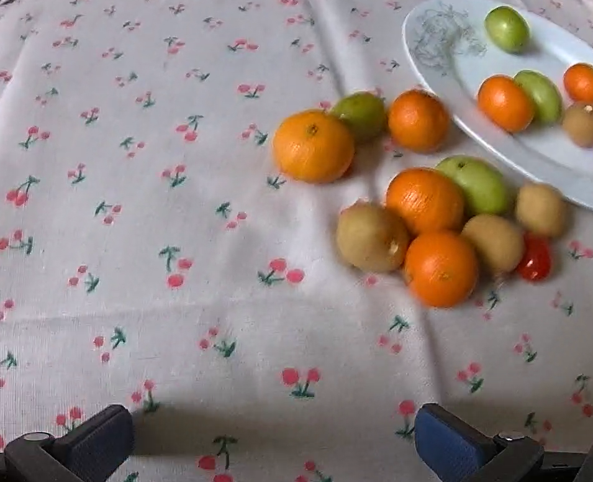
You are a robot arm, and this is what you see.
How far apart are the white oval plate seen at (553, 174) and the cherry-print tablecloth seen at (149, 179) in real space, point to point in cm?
About 20.3 cm.
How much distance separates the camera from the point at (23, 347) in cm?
Roughly 15.6 cm.
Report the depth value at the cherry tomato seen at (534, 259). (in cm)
That's 18.3 cm.
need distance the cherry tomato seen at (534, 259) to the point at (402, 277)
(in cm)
6.1 cm or so.
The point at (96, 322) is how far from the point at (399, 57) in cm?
That's roughly 23.1 cm.
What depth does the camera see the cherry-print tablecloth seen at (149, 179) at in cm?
20.5 cm, roughly.
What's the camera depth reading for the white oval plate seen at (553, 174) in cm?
It's roughly 21.7 cm from the lens.
